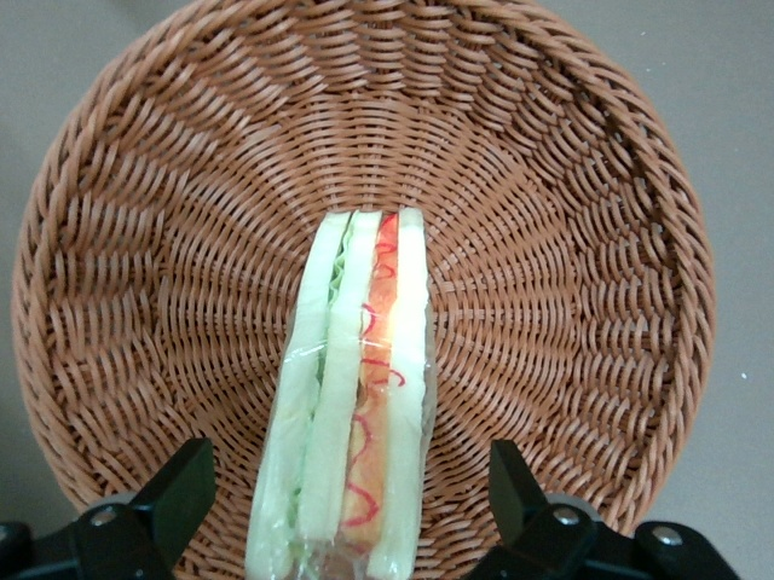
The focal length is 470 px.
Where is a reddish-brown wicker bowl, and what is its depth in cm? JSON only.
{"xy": [581, 242], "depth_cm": 23.7}
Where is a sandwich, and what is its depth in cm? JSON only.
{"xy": [357, 411], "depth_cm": 15.2}
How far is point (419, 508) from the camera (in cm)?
14.4
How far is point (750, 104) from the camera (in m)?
0.250
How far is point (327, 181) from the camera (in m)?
0.230
